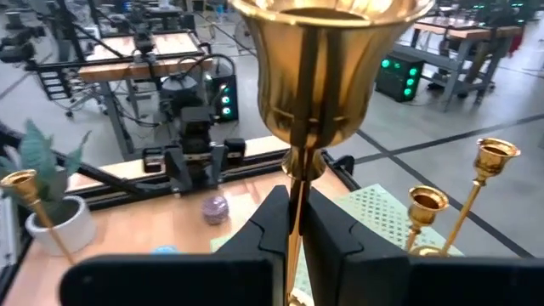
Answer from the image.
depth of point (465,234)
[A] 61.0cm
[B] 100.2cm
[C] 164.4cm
[C]
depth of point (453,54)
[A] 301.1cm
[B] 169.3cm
[A]
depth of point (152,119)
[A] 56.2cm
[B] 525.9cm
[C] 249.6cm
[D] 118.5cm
[C]
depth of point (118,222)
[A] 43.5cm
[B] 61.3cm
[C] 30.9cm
[B]
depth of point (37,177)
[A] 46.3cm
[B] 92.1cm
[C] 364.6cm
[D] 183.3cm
[A]
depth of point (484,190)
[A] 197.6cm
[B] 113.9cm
[A]
